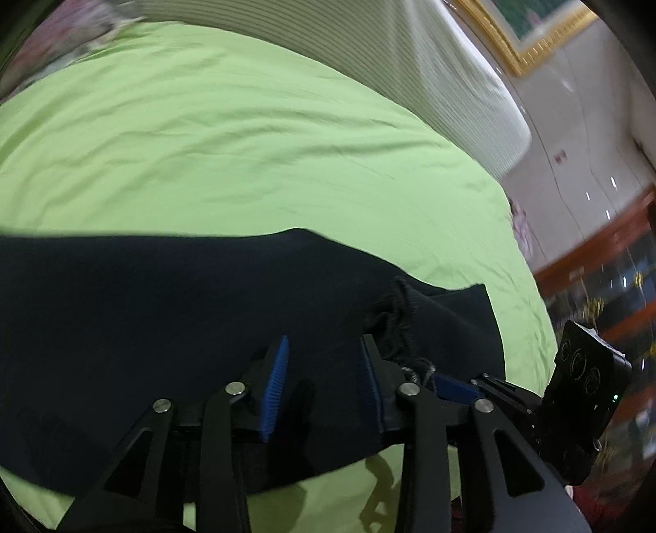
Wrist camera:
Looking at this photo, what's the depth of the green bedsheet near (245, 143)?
About 206 mm.
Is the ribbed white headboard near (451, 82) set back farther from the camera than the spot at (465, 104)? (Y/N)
N.
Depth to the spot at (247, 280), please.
About 152 mm.
